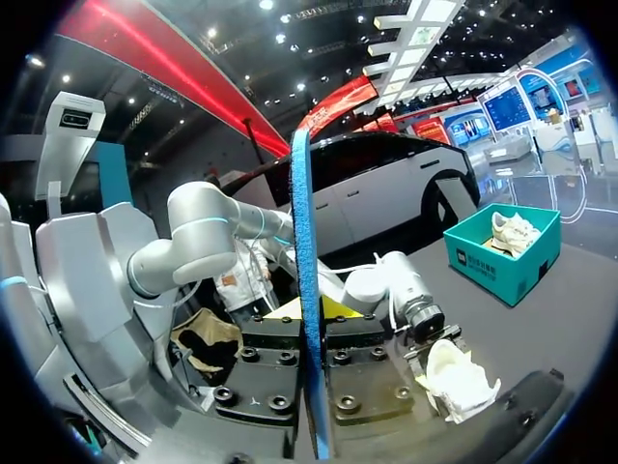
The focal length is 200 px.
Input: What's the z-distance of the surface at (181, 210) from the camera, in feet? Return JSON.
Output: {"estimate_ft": 1.1}
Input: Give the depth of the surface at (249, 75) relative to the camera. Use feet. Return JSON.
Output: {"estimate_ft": 15.2}
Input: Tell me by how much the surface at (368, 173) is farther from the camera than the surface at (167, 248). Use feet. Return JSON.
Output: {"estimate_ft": 7.0}
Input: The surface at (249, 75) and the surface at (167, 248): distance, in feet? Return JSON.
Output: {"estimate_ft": 20.6}
